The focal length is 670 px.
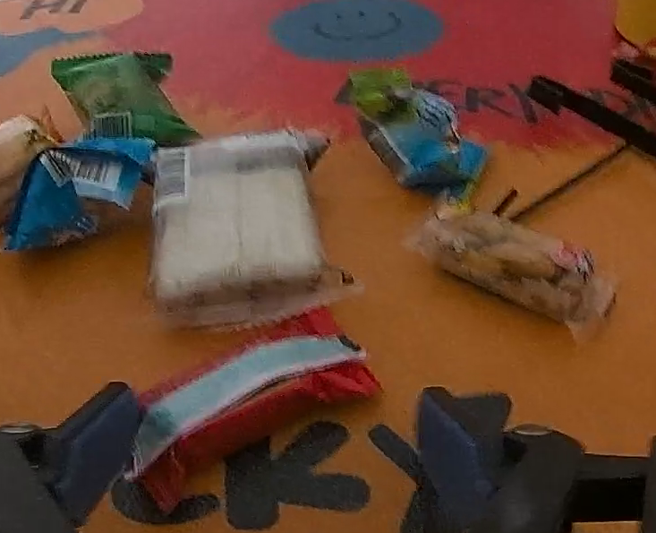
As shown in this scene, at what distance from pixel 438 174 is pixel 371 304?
59mm

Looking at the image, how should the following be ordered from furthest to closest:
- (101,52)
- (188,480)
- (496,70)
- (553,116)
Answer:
(101,52)
(496,70)
(553,116)
(188,480)

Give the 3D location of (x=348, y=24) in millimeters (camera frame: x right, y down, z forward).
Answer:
(13, -133, 353)

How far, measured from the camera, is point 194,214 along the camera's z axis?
20.2 centimetres

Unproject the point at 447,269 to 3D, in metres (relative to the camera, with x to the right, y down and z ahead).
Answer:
(0.038, 0.001, 0.209)

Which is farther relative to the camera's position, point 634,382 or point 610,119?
point 610,119

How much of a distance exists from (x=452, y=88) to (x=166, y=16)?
0.19m

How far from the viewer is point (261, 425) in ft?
0.56

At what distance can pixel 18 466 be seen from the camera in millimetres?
79

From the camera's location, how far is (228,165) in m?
0.22

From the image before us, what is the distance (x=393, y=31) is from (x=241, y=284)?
211 millimetres

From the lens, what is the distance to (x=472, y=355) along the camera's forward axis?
191 mm

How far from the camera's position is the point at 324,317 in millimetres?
197

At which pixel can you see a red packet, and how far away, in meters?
(251, 408), 0.164 meters

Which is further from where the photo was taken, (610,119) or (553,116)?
(553,116)

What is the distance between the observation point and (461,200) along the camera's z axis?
0.778ft

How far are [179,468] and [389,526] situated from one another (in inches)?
2.15

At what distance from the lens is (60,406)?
0.18 metres
